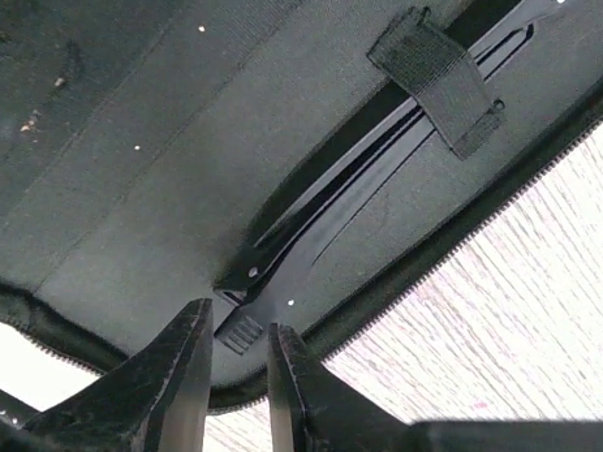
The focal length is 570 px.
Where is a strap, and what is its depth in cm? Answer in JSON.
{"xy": [417, 56], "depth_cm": 14.5}
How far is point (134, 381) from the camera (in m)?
0.099
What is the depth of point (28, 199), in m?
0.153
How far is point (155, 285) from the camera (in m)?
0.179
